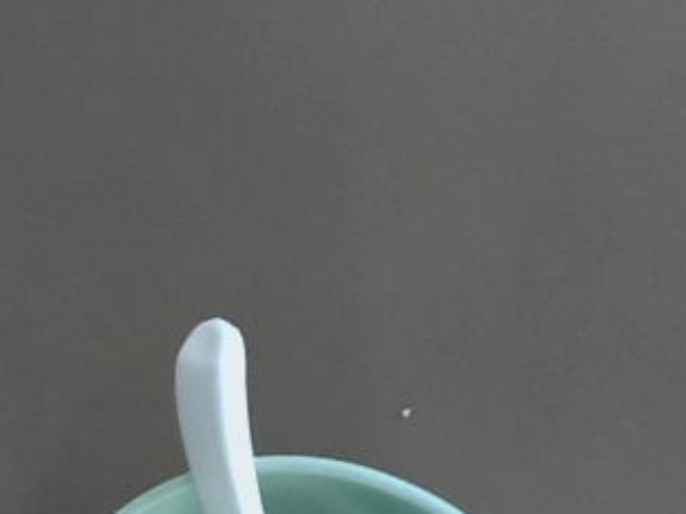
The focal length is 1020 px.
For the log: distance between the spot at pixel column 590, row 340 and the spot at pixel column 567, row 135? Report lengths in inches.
~2.1 inches
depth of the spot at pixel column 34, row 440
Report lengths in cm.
I'd say 28.8 centimetres.
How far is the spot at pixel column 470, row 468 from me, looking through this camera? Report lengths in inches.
It's 10.6 inches away.
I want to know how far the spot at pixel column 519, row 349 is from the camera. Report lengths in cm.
27.1 centimetres, roughly.
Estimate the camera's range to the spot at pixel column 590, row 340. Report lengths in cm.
About 26.9 centimetres.
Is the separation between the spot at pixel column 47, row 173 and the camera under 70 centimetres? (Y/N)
Y
